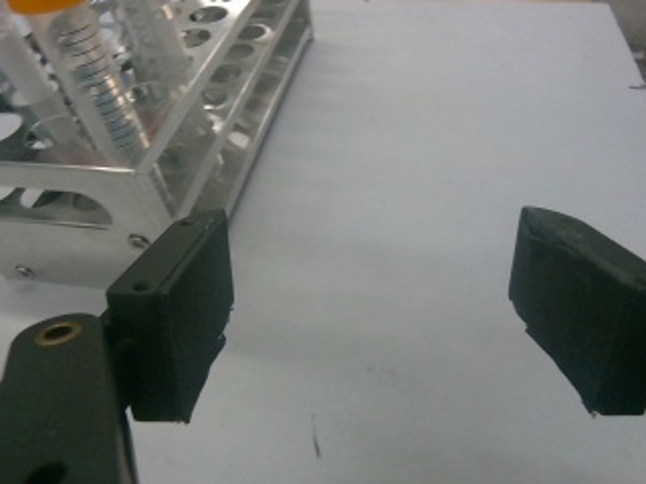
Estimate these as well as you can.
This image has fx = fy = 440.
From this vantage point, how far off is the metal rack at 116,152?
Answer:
Roughly 0.147 metres
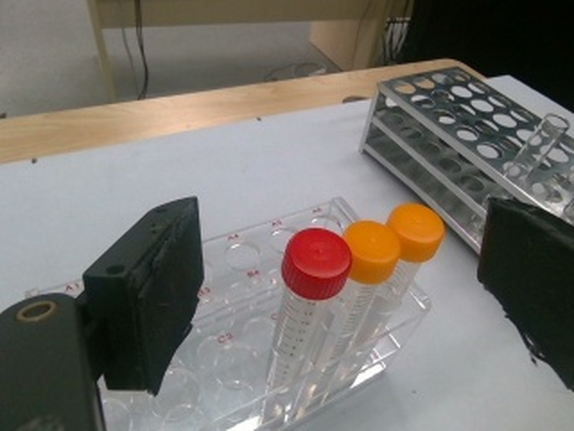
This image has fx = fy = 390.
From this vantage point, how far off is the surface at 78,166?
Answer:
Roughly 0.320 metres
